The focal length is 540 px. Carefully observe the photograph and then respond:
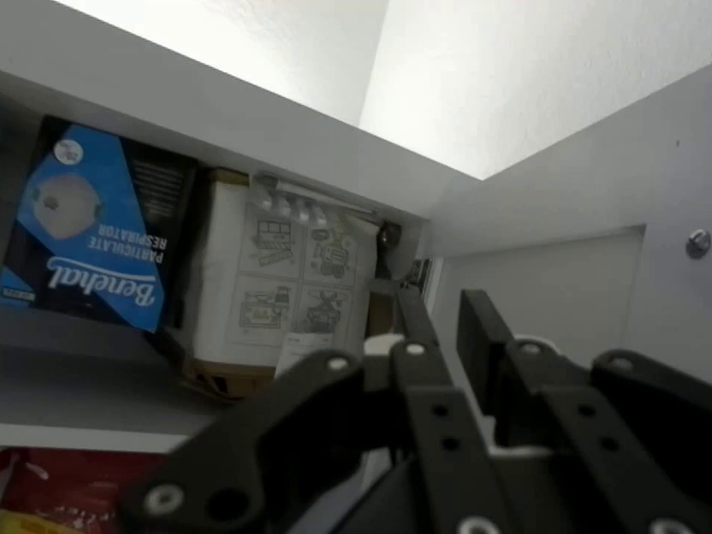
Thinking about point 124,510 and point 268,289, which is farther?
point 268,289

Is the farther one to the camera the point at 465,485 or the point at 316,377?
the point at 316,377

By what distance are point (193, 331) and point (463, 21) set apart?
0.507 meters

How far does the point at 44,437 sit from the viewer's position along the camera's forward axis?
0.390 meters

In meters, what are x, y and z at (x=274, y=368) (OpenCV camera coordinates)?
(-0.080, 0.099, 0.527)

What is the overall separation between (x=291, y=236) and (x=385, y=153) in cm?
12.6

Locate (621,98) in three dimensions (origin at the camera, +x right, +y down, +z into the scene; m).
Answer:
(0.233, -0.149, 0.488)

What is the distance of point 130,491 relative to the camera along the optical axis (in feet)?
0.267

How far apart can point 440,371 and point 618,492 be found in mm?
47

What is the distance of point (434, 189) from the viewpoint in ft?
1.678

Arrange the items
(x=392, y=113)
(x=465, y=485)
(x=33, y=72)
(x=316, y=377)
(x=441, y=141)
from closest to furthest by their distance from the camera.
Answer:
(x=465, y=485) < (x=316, y=377) < (x=33, y=72) < (x=441, y=141) < (x=392, y=113)

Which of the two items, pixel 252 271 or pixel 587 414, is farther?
pixel 252 271

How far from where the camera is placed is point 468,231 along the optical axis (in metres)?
0.436

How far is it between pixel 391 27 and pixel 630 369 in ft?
2.707

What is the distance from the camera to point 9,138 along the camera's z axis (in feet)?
1.792

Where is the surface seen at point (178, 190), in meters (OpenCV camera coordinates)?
(-0.166, -0.071, 0.503)

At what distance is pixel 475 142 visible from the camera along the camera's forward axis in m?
0.627

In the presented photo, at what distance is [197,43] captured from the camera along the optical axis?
72.4 centimetres

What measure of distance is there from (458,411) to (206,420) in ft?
1.439

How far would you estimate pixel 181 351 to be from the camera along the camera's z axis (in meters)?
0.545

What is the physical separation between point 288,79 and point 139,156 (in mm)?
368

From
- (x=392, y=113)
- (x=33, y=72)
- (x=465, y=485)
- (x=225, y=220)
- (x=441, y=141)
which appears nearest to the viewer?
(x=465, y=485)

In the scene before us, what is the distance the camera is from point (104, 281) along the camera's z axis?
0.480 metres
